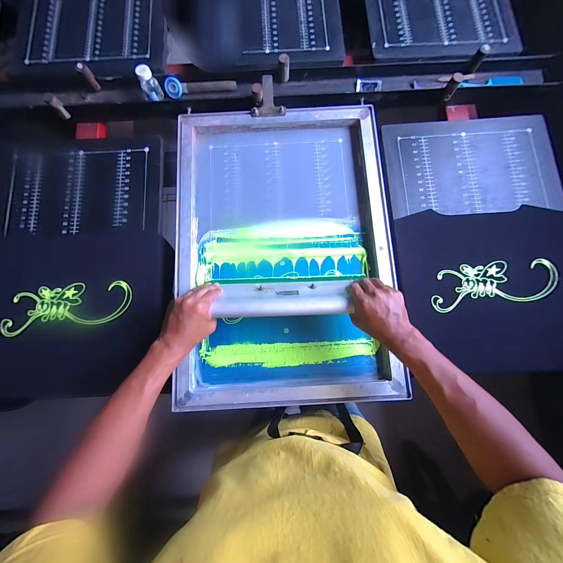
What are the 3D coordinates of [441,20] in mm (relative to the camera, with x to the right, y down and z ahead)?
(420, -687, 634)

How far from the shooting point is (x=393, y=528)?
203 mm

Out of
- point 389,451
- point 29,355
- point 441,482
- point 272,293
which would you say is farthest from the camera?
point 389,451

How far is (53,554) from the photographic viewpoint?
8.90 inches

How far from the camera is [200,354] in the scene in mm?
506

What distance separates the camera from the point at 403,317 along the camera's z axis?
40.6cm

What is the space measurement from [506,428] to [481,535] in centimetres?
12.5

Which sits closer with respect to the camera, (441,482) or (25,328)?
(25,328)

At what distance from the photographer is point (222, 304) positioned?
1.409 ft

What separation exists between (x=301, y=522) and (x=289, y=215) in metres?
0.504

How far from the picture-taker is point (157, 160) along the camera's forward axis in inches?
22.62

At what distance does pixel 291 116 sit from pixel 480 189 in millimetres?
475

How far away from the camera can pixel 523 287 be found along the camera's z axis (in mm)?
520

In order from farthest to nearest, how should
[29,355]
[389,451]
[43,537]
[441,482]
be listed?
[389,451] > [441,482] > [29,355] > [43,537]

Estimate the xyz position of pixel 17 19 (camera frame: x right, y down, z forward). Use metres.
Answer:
(-0.708, -0.703, 0.647)

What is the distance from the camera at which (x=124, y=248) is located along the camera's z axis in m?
0.550

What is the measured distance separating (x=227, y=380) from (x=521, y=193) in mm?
783

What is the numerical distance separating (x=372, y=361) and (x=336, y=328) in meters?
0.098

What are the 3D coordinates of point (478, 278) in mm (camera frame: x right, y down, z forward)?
(430, -7, 526)

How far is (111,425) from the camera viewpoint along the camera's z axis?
1.093ft

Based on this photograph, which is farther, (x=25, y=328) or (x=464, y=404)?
(x=25, y=328)

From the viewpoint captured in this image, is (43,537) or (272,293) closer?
(43,537)

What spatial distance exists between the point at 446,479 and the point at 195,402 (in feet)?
3.922
